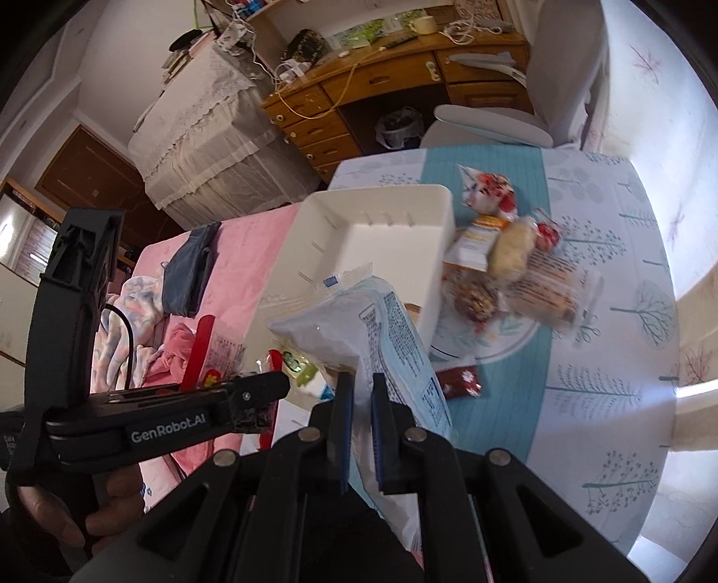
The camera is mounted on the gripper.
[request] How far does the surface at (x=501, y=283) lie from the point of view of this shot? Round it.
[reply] In this image, the depth of the surface at (x=501, y=283) is roughly 0.29 m.
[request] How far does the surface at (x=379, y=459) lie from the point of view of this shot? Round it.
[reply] In this image, the depth of the surface at (x=379, y=459) is roughly 0.07 m.
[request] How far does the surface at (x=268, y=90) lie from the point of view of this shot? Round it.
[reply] In this image, the depth of the surface at (x=268, y=90) is roughly 1.06 m.
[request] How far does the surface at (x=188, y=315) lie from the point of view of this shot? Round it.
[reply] In this image, the depth of the surface at (x=188, y=315) is roughly 0.88 m.
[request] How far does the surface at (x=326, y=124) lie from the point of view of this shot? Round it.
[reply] In this image, the depth of the surface at (x=326, y=124) is roughly 1.09 m.
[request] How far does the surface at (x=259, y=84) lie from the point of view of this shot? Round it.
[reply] In this image, the depth of the surface at (x=259, y=84) is roughly 1.01 m.
